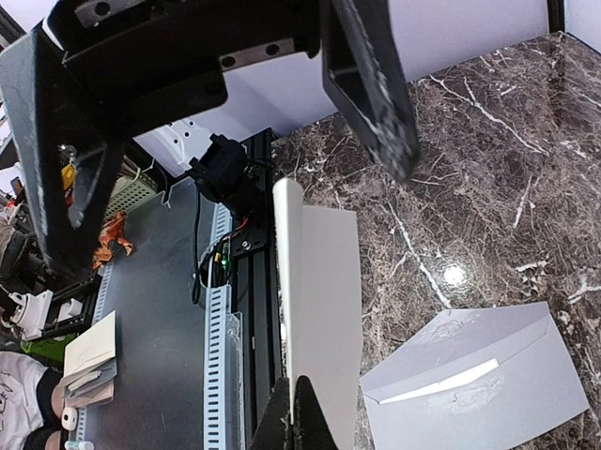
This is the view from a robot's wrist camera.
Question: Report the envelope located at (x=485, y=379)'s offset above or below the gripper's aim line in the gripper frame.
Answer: 15.9 cm down.

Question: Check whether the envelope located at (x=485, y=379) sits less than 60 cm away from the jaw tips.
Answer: Yes.

